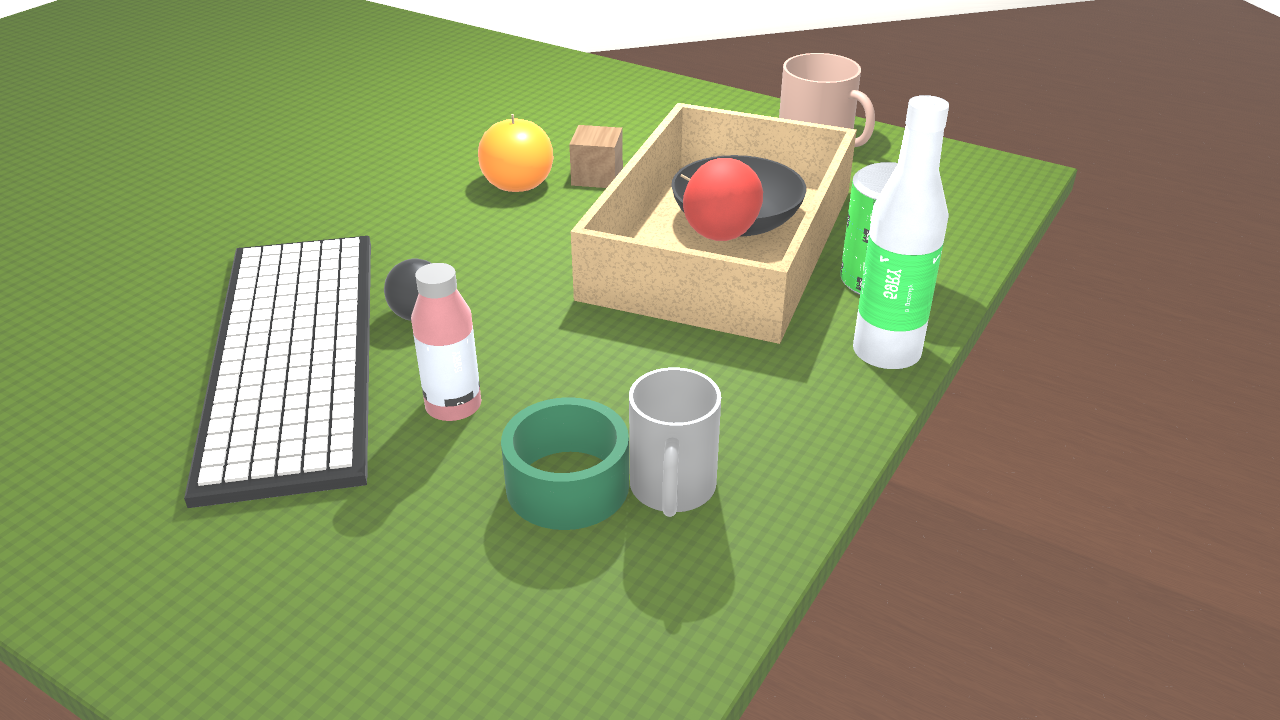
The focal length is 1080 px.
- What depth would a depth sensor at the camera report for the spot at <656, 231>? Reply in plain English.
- The distance between the lens and the spot at <656, 231> is 1.114 meters.
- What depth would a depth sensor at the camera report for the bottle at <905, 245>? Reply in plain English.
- The distance between the lens and the bottle at <905, 245> is 0.858 meters.
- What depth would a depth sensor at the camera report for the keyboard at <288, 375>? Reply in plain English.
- The distance between the lens and the keyboard at <288, 375> is 0.898 meters.
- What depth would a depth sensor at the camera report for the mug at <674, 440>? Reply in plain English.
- The distance between the lens and the mug at <674, 440> is 0.747 meters.
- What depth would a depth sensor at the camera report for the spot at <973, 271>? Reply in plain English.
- The distance between the lens and the spot at <973, 271> is 1.057 meters.
